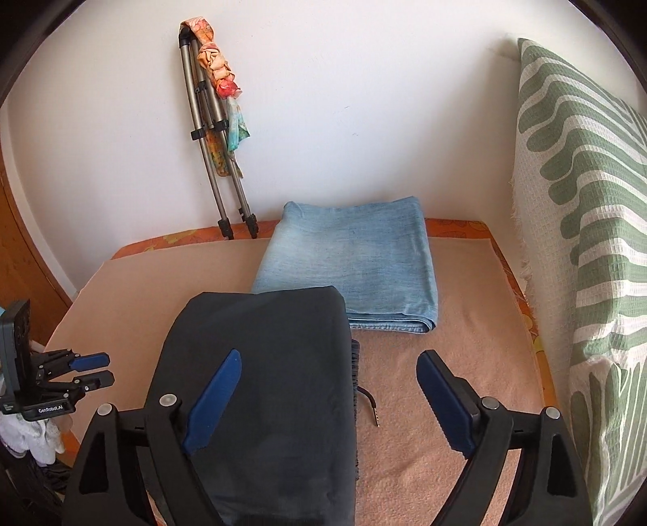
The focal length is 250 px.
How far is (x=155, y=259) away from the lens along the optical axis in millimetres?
531

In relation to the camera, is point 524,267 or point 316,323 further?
point 524,267

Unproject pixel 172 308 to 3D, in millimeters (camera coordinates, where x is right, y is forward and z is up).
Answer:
(-271, 379, -49)

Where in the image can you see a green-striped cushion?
[586,226]

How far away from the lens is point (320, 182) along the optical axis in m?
0.48

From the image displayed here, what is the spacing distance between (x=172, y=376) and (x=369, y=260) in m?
0.29

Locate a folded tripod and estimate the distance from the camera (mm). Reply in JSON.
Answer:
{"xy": [205, 153], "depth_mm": 394}

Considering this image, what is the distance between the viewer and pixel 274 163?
1.513 ft

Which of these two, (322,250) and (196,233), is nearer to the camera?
(322,250)

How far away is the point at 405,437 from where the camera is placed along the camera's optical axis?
0.649 feet

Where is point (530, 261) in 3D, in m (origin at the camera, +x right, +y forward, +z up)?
(0.312, 0.284, 0.030)

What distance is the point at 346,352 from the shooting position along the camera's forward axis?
0.721 ft

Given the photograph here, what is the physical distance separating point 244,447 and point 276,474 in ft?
0.12

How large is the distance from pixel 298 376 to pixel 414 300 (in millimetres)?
157

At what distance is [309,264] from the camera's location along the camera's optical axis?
14.10 inches

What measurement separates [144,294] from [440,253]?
0.58 m

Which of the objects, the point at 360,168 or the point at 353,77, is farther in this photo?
the point at 360,168

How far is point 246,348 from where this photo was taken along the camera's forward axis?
0.782 ft

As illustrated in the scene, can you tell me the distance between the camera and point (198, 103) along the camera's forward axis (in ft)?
1.08
